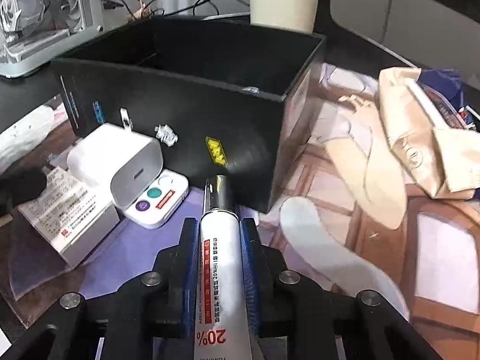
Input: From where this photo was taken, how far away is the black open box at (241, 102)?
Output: Relative to the camera, the black open box at (241, 102) sits at a depth of 11.1 cm.
